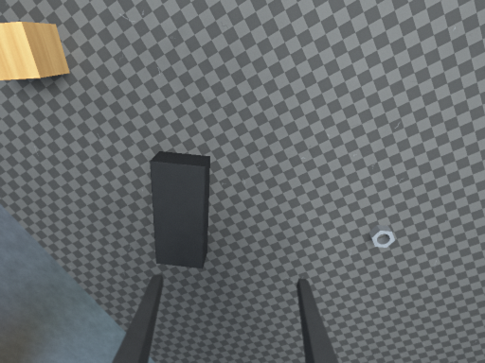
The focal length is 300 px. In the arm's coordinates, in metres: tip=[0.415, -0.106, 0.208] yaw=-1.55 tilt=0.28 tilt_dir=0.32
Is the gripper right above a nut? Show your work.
Nut: at (383, 240)
Going straight down, the gripper lands at: (250, 149)
Offset right in the picture ≈ 0.115 m
Offset up in the picture ≈ -0.070 m
Picture right, in the arm's axes = (cos(yaw), sin(yaw)) = (cos(-1.55), sin(-1.55)) = (0.021, -1.000)
Picture up, in the arm's axes = (-sin(yaw), cos(yaw)) = (1.000, 0.021)
Move = offset right × picture right + offset up × picture up = 0.115 × (0.021, -1.000) + (-0.070) × (1.000, 0.021) = (-0.068, -0.116) m
Goal = tip + move = (0.415, -0.106) + (-0.068, -0.116) = (0.347, -0.222) m
Distance to move = √((-0.068)² + (-0.116)²) = 0.134 m
Lined up (within 0.02 m)? 0.134 ≥ 0.02, so no
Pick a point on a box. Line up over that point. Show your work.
Box: at (180, 208)
Going straight down, the gripper lands at: (250, 149)
Offset right in the picture ≈ -0.050 m
Offset up in the picture ≈ -0.043 m
Picture right, in the arm's axes = (cos(yaw), sin(yaw)) = (cos(-1.55), sin(-1.55)) = (0.021, -1.000)
Picture up, in the arm's axes = (-sin(yaw), cos(yaw)) = (1.000, 0.021)
Move = offset right × picture right + offset up × picture up = -0.050 × (0.021, -1.000) + (-0.043) × (1.000, 0.021) = (-0.044, 0.049) m
Goal = tip + move = (0.415, -0.106) + (-0.044, 0.049) = (0.371, -0.057) m
Distance to move = √((-0.044)² + 0.049²) = 0.066 m
Lined up before moving (within 0.02 m)? 0.066 ≥ 0.02, so no
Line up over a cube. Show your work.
Cube: at (30, 51)
Going straight down, the gripper lands at: (250, 149)
Offset right in the picture ≈ -0.134 m
Offset up in the picture ≈ 0.063 m
Picture right, in the arm's axes = (cos(yaw), sin(yaw)) = (cos(-1.55), sin(-1.55)) = (0.021, -1.000)
Picture up, in the arm's axes = (-sin(yaw), cos(yaw)) = (1.000, 0.021)
Move = offset right × picture right + offset up × picture up = -0.134 × (0.021, -1.000) + 0.063 × (1.000, 0.021) = (0.060, 0.135) m
Goal = tip + move = (0.415, -0.106) + (0.060, 0.135) = (0.475, 0.029) m
Distance to move = √(0.060² + 0.135²) = 0.148 m
Lined up before moving (within 0.02 m)? 0.148 ≥ 0.02, so no
